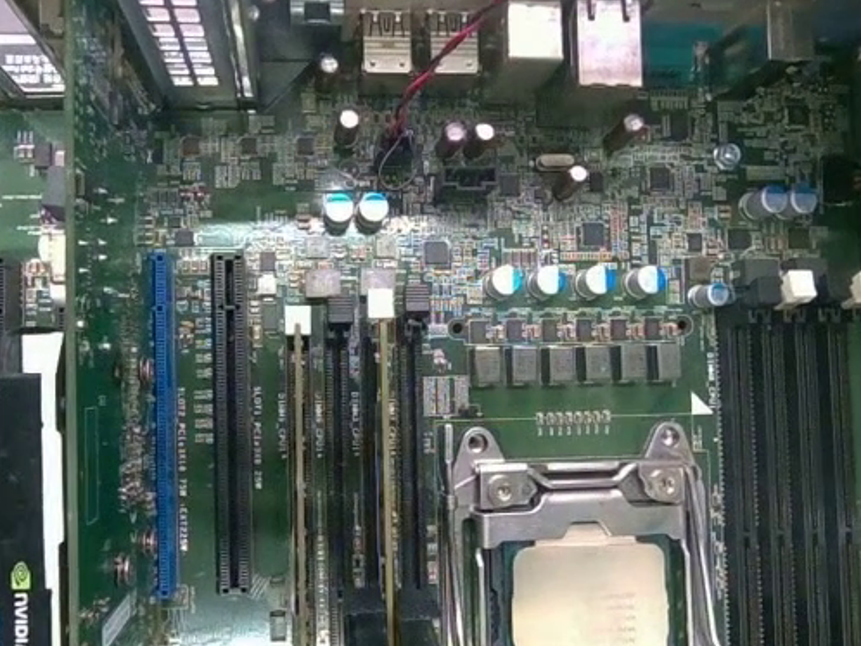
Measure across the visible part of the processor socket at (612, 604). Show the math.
Physical size ≈ 4.3 cm
Edge pixels: (513, 608), (668, 602)
Size in the image = √((668 - 513)² + (608 - 602)²) = 155 px
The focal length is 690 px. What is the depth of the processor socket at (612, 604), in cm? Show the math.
Depth = focal length · physical size / size in the image = 690 · 4.3 / 155 = 19.1 cm
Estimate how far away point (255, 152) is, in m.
0.19
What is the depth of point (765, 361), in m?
0.19
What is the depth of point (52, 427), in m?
0.12
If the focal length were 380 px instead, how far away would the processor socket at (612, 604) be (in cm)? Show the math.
Depth = focal length · physical size / size in the image = 380 · 4.3 / 155 = 10.5 cm
